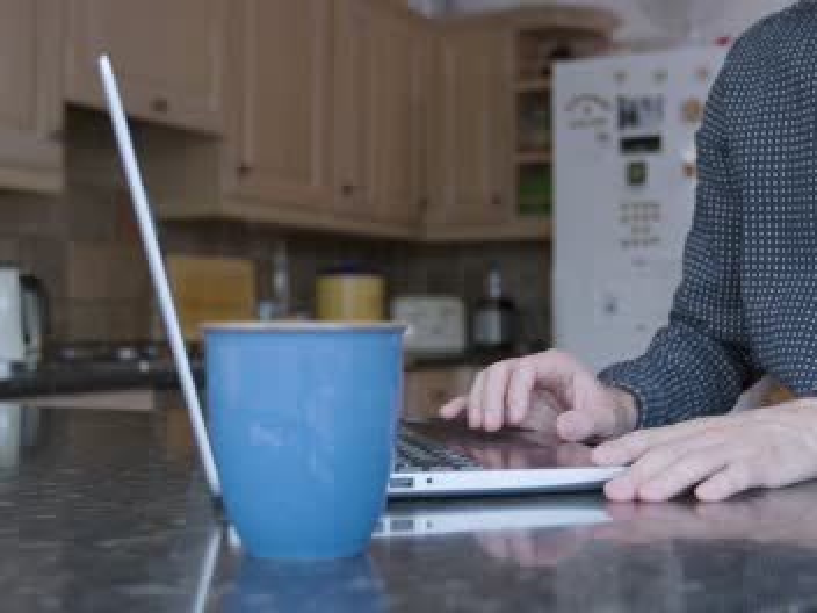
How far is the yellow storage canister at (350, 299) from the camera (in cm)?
374.2
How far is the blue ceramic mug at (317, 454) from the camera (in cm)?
42.1
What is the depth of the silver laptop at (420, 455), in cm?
61.7
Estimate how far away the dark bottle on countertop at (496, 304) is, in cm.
390.0
